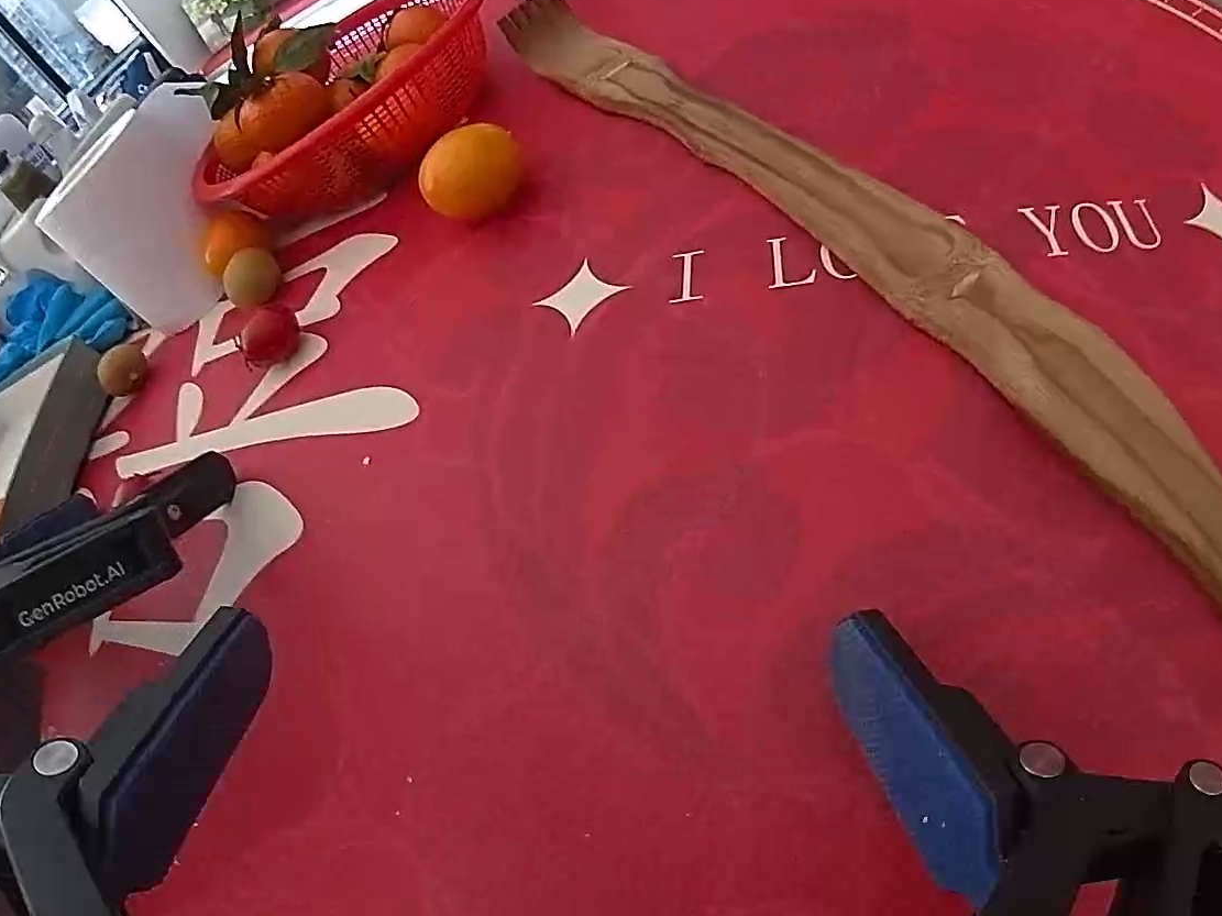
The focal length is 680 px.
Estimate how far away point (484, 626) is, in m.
0.15
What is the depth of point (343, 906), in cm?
12.3
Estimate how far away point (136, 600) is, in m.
0.22
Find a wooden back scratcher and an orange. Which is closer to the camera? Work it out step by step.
Wooden back scratcher: pixel (1088, 404), depth ~ 10.3 cm
Orange: pixel (471, 170), depth ~ 21.4 cm
Compare the depths: 10.3 < 21.4
Closer to the camera: wooden back scratcher
